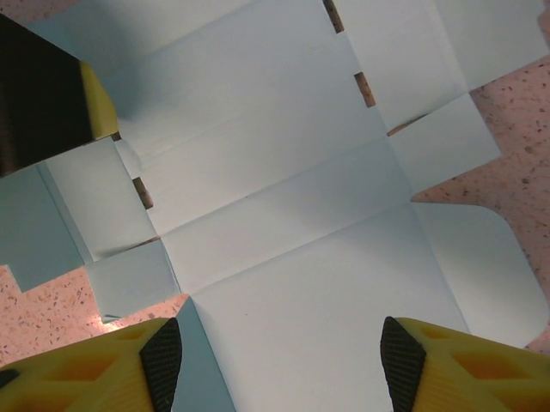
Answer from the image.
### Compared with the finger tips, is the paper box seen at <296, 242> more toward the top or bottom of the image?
Top.

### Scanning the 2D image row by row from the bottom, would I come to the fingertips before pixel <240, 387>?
No.

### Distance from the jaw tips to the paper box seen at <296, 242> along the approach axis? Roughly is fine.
0.10 m.

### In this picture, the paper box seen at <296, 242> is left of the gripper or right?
Right.

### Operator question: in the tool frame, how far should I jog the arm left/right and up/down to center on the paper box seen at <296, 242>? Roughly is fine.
Right by 0.01 m, then down by 0.03 m.

